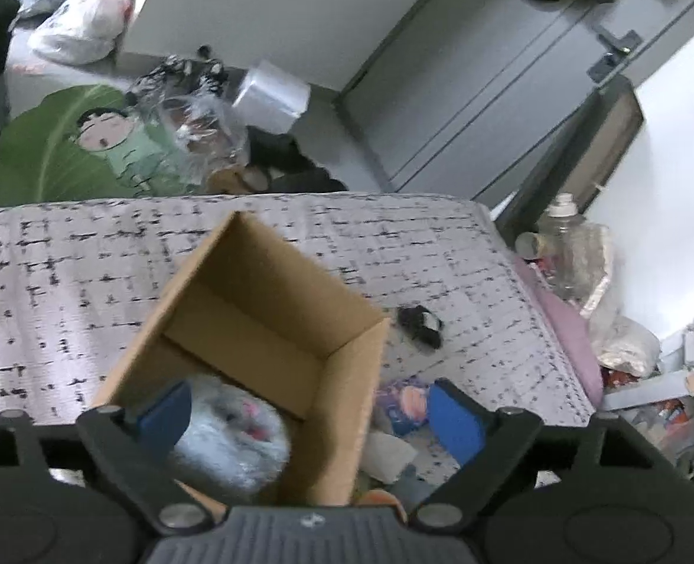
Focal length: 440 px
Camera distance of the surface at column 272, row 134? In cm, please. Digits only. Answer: 122.8
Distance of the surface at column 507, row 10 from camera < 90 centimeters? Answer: No.
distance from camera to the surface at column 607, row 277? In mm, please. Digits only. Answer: 810
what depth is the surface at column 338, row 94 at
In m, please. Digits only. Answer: 1.685
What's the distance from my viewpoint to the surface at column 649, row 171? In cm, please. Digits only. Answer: 96.4
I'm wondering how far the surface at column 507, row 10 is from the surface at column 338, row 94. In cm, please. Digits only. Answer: 77.7
